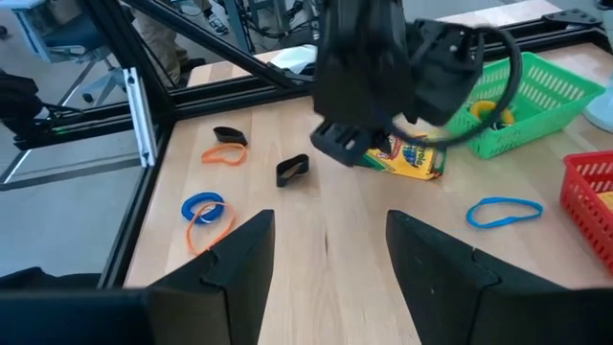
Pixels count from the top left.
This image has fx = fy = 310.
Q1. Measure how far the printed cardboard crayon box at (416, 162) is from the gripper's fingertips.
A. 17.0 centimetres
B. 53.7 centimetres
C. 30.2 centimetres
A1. C

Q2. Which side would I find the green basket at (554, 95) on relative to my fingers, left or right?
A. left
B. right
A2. B

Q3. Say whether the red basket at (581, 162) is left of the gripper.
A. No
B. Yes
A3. A

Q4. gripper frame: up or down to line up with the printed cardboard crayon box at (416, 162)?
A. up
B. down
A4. B

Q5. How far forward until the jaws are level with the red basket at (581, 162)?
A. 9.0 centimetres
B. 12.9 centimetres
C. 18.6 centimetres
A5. C

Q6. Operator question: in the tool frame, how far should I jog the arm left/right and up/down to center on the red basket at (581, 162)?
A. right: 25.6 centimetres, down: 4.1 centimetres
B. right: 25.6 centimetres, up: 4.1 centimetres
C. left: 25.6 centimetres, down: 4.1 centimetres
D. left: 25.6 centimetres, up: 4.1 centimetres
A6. A

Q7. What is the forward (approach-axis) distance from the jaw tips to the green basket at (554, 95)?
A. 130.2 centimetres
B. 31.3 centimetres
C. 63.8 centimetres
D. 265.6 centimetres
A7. B

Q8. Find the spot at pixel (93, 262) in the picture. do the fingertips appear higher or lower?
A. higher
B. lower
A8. A

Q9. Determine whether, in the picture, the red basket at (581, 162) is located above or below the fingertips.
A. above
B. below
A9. A

